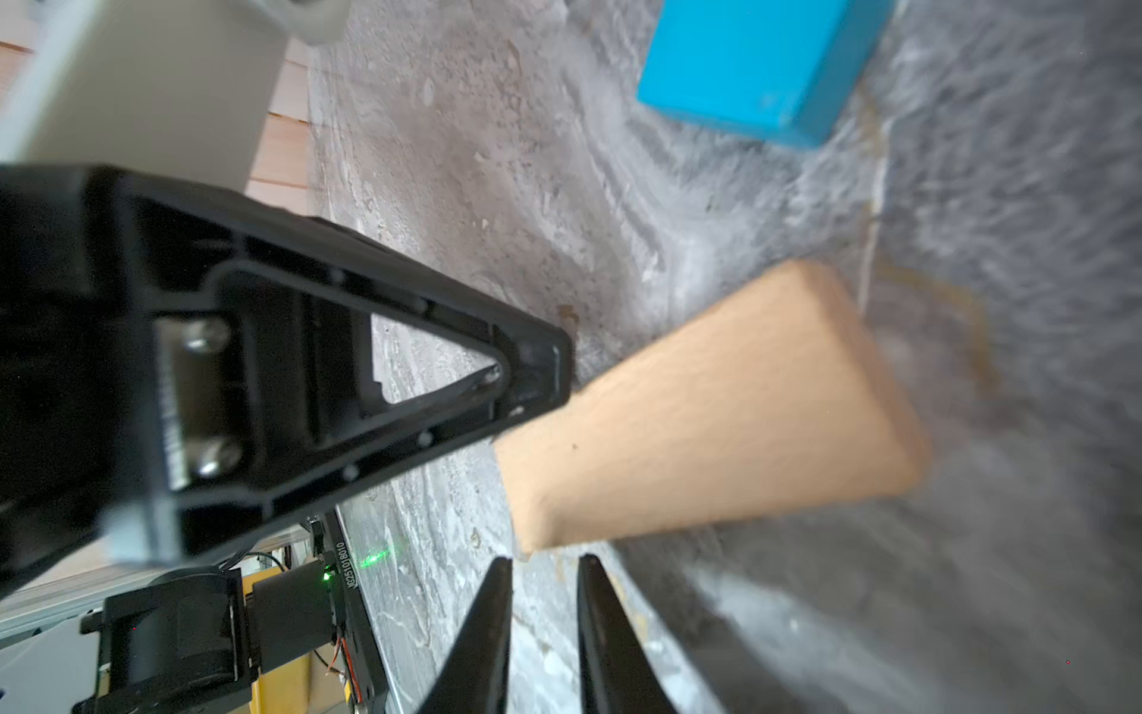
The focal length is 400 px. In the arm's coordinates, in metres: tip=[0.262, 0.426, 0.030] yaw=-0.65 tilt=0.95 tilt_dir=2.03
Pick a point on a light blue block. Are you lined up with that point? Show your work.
Light blue block: at (751, 68)
Where the gripper would land if lowered straight down: (601, 553)
Offset right in the picture ≈ 0.041 m
Offset up in the picture ≈ 0.091 m
Picture right, in the arm's axes = (cos(yaw), sin(yaw)) = (cos(-0.65), sin(-0.65)) = (0.796, -0.605)
Picture up, in the arm's axes = (-sin(yaw), cos(yaw)) = (0.605, 0.796)
Move = offset right · picture right + offset up · picture up = 0.041 · (0.796, -0.605) + 0.091 · (0.605, 0.796) = (0.088, 0.048) m
Goal = tip + move = (0.262, 0.426) + (0.088, 0.048) = (0.350, 0.474) m
Distance to move = √(0.088² + 0.048²) = 0.100 m
Lined up (within 0.02 m)? 0.100 ≥ 0.02, so no
